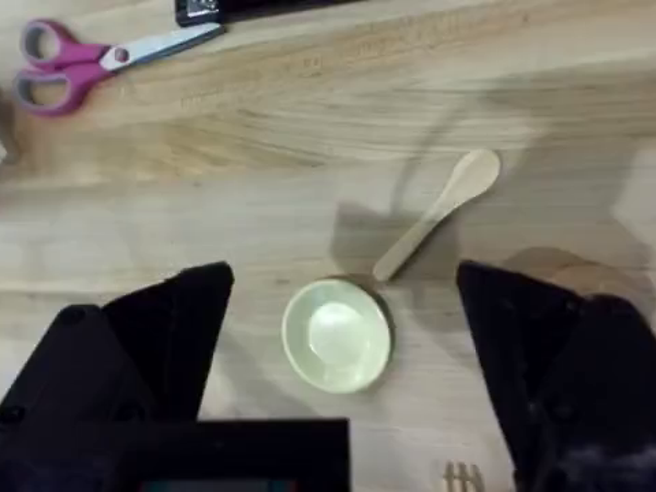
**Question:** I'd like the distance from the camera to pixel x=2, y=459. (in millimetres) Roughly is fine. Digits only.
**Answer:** 101

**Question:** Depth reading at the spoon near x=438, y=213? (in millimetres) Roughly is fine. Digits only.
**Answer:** 323

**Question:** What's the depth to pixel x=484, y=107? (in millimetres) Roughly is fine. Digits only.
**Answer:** 308

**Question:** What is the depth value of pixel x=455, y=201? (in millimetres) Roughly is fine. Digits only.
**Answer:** 318

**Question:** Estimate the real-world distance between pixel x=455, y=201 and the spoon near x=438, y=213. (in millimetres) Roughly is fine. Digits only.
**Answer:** 14

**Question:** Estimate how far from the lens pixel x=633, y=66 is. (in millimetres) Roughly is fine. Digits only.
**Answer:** 278

